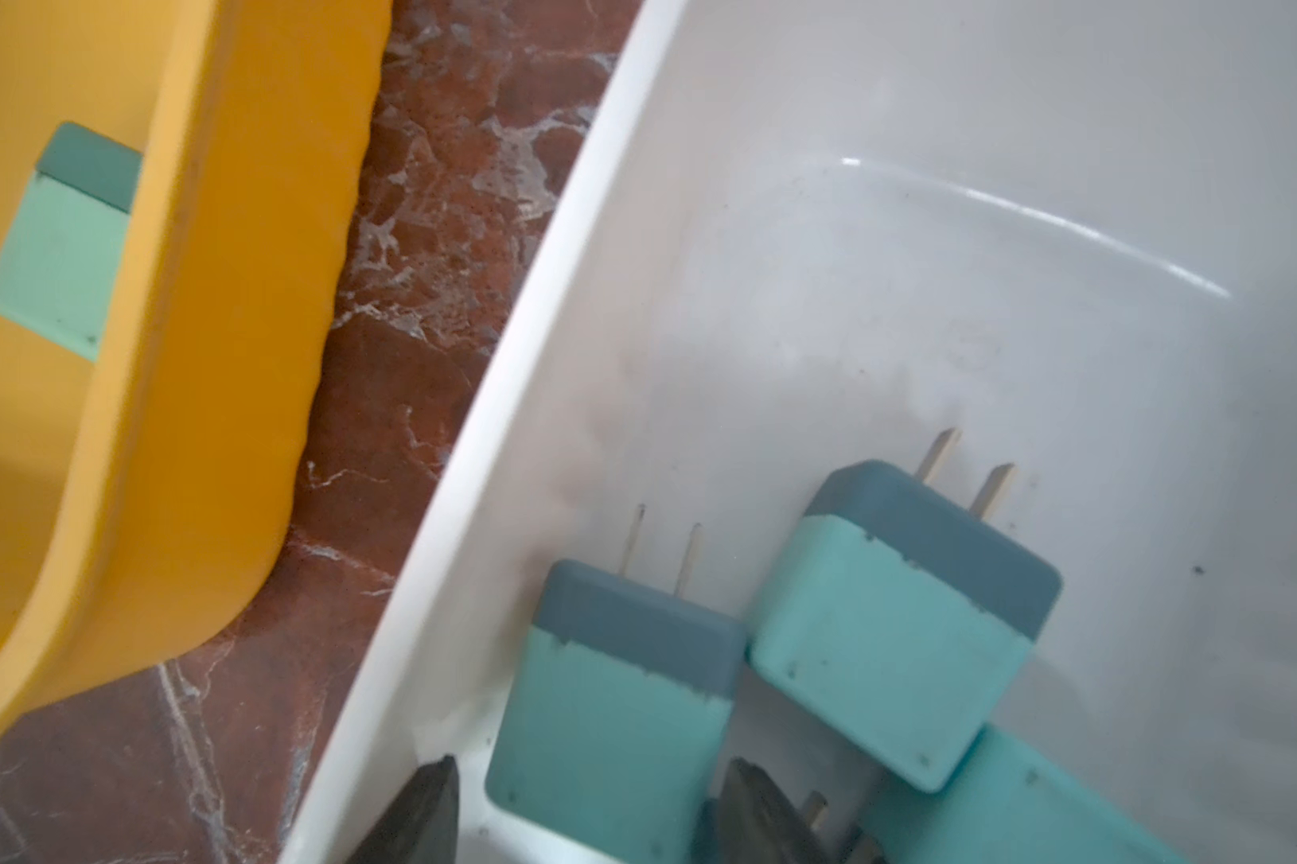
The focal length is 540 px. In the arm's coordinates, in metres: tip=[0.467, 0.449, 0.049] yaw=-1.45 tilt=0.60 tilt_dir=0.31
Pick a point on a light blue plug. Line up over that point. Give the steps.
Light blue plug: pixel (608, 702)
Going straight down, the gripper lands at: (592, 774)
Offset right in the picture ≈ 0.004 m
Offset up in the picture ≈ 0.013 m
Picture right, in the arm's axes = (cos(yaw), sin(yaw)) = (cos(-1.45), sin(-1.45)) = (0.121, -0.993)
Picture up, in the arm's axes = (-sin(yaw), cos(yaw)) = (0.993, 0.121)
Move = offset right * picture right + offset up * picture up = 0.004 * (0.121, -0.993) + 0.013 * (0.993, 0.121) = (0.013, -0.002) m
Goal = tip + move = (0.467, 0.449) + (0.013, -0.002) = (0.480, 0.447) m
Length of the move = sqrt(0.013^2 + (-0.002)^2) = 0.013 m
Lined up before the move (within 0.02 m)? 0.013 < 0.02, so yes
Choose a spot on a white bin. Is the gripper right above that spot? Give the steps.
White bin: pixel (830, 290)
Going straight down, the gripper lands at: (592, 774)
Offset right in the picture ≈ 0.055 m
Offset up in the picture ≈ 0.098 m
Picture right, in the arm's axes = (cos(yaw), sin(yaw)) = (cos(-1.45), sin(-1.45)) = (0.121, -0.993)
Picture up, in the arm's axes = (-sin(yaw), cos(yaw)) = (0.993, 0.121)
Move = offset right * picture right + offset up * picture up = 0.055 * (0.121, -0.993) + 0.098 * (0.993, 0.121) = (0.104, -0.043) m
Goal = tip + move = (0.467, 0.449) + (0.104, -0.043) = (0.571, 0.406) m
Length of the move = sqrt(0.104^2 + (-0.043)^2) = 0.113 m
Lined up (within 0.02 m)? 0.113 >= 0.02, so no
